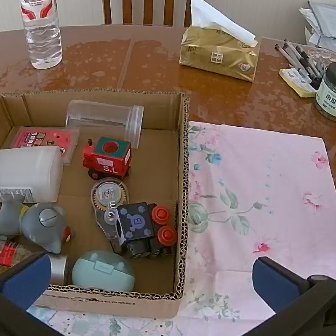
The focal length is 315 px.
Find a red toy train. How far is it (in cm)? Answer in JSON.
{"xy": [107, 157], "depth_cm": 32.2}
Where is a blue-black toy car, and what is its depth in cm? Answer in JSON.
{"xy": [142, 229], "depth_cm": 28.3}
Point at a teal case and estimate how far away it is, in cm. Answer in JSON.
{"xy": [102, 269], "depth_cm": 27.6}
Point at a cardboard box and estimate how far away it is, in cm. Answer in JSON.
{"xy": [182, 190], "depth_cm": 28.0}
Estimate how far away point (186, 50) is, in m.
0.50
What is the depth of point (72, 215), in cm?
33.6
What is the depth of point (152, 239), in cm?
28.5
